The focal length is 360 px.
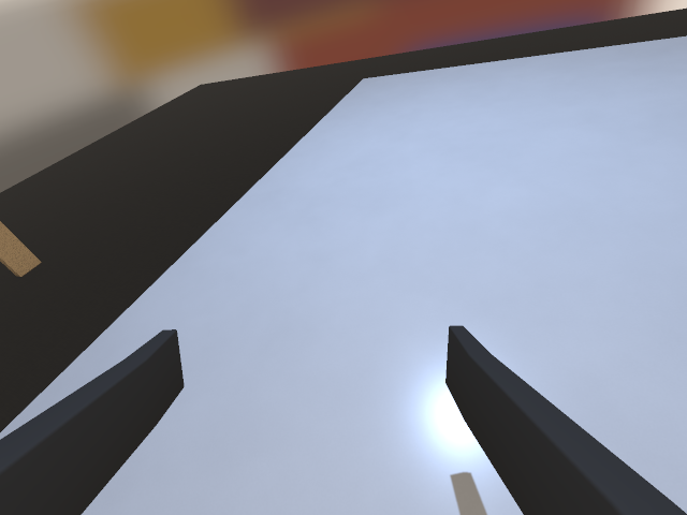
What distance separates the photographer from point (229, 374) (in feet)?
0.65

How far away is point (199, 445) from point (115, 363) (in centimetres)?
9.3

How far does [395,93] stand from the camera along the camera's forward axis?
496 millimetres

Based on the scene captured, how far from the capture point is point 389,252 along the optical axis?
245 mm

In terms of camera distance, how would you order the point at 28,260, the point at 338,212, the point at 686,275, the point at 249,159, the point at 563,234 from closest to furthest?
the point at 686,275
the point at 563,234
the point at 338,212
the point at 28,260
the point at 249,159

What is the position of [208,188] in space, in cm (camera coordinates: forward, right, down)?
(242.3, -89.9, -46.2)

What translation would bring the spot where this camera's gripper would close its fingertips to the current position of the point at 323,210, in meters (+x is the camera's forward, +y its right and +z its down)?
(0.178, -0.006, -0.074)

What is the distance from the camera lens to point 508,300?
0.19 m

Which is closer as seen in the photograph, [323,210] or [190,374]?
[190,374]

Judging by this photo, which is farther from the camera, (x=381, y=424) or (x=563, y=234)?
(x=563, y=234)

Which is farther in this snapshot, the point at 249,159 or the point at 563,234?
the point at 249,159

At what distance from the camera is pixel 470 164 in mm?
308

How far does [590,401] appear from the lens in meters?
0.15

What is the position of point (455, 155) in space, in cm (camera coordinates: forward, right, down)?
(32.7, 10.1, -9.2)

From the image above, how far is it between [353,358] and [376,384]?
0.02m

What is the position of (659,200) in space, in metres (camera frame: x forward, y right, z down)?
(0.225, 0.196, -0.036)

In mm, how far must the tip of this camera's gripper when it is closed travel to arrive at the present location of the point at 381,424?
56

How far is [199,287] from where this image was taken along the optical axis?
0.26m

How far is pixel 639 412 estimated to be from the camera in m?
0.14

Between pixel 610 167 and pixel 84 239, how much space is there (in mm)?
2684

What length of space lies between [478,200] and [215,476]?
234 millimetres

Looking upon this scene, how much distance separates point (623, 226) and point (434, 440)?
0.17 meters

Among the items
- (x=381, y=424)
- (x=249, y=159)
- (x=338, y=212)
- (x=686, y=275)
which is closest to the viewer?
(x=381, y=424)

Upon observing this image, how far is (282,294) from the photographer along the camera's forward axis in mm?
237

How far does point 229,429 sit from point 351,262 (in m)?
0.12

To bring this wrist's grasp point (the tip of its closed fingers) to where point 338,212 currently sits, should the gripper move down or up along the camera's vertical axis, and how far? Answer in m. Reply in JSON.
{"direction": "up", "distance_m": 0.071}

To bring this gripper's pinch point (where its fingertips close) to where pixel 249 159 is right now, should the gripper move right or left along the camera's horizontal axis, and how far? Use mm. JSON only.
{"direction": "left", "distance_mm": 677}
